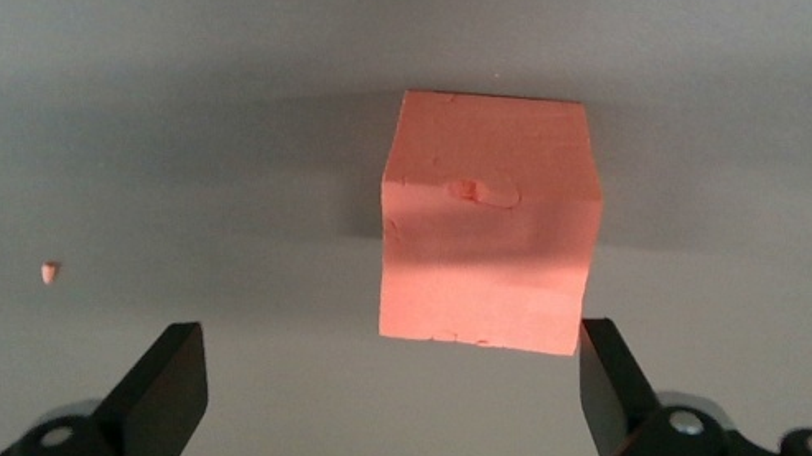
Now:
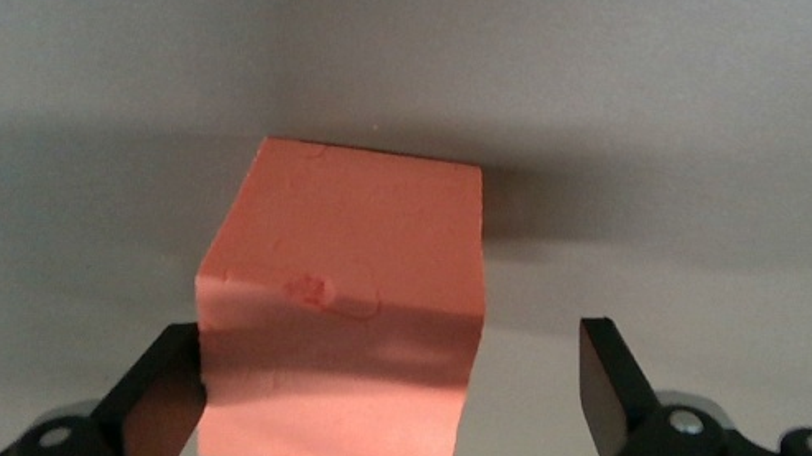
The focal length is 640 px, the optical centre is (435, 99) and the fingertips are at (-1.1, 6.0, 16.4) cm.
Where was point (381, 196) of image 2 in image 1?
[507, 126]
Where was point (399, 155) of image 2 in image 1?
[515, 98]
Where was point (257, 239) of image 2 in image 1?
[422, 157]
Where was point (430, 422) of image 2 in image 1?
[561, 293]
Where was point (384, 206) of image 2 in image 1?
[511, 133]
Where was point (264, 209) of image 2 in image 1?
[420, 138]
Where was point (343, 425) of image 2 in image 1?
[491, 300]
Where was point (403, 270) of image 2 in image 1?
[537, 172]
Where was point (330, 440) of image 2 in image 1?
[481, 314]
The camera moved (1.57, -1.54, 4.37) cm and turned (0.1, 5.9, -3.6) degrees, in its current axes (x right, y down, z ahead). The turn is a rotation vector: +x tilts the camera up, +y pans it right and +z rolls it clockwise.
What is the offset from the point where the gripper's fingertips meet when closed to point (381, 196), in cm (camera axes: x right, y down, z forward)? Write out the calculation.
Match in image 1: (507, 126)
Lens distortion: small
With the camera's turn undone = (507, 126) rotated by (-0.1, -5.9, 3.6) degrees = (439, 129)
Disparity in y = 129 − 196 = -67 px
Pixels from centre = 129 − 99 = 30 px
Depth = (focal length × move down − pixels from centre × move ahead) ÷ disparity = (640 × (-1.54) − 30 × 4.37) ÷ (-67) = (-985.6 − 131.1) ÷ (-67) = -1116.7 ÷ (-67) = 16.7 cm
Right of the camera = (x − centre x) × depth ÷ focal length = (381 − 435) × 16.7 ÷ 640 = -1.4 cm
Down from the camera = (y − centre y) × depth ÷ focal length = (196 − 99) × 16.7 ÷ 640 = 2.5 cm
From the fingertips = (right, down, depth) − fingertips = (-1.4, 2.5, 16.7) − (-1.1, 6.0, 16.4) = (-0.3, -3.5, 0.3) cm
Would the fingertips close on that exact spot? no
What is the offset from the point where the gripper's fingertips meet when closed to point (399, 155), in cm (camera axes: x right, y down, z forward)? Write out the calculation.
Match in image 1: (515, 98)
Lens distortion: small
With the camera's turn undone = (515, 98) rotated by (-0.1, -5.9, 3.6) degrees = (449, 102)
Disparity in y = 102 − 155 = -53 px
Pixels from centre = 102 − 99 = 3 px
Depth = (focal length × move down − pixels from centre × move ahead) ÷ disparity = (640 × (-1.54) − 3 × 4.37) ÷ (-53) = (-985.6 − 13.11) ÷ (-53) = -998.71 ÷ (-53) = 18.8 cm
Right of the camera = (x − centre x) × depth ÷ focal length = (399 − 435) × 18.8 ÷ 640 = -1.1 cm
Down from the camera = (y − centre y) × depth ÷ focal length = (155 − 99) × 18.8 ÷ 640 = 1.6 cm
From the fingertips = (right, down, depth) − fingertips = (-1.1, 1.6, 18.8) − (-1.1, 6.0, 16.4) = (0.0, -4.4, 2.4) cm
Would the fingertips close on that exact spot? no
